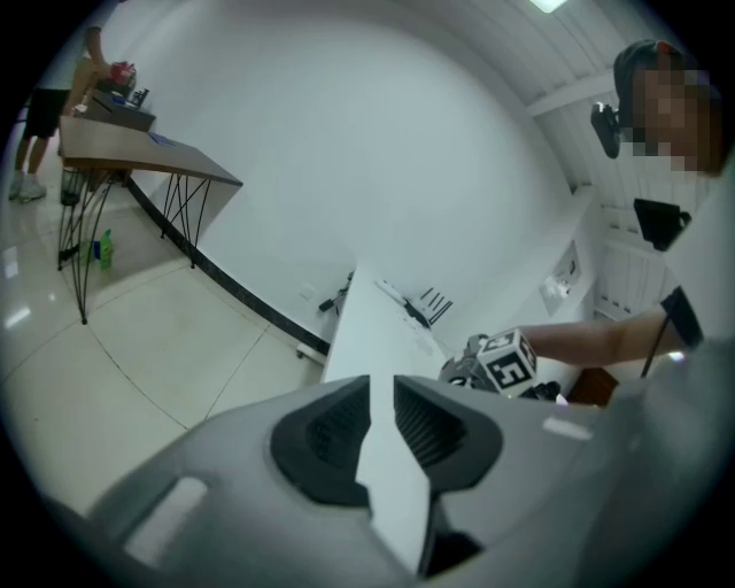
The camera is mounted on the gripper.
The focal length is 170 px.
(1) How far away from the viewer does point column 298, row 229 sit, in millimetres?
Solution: 1025 millimetres
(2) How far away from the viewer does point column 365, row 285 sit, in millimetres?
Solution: 868 millimetres
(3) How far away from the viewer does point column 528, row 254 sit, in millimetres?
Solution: 1193 millimetres
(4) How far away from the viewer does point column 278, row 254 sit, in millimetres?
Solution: 1061 millimetres
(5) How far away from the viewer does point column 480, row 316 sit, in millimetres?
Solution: 1332 millimetres
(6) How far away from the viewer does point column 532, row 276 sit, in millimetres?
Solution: 1117 millimetres
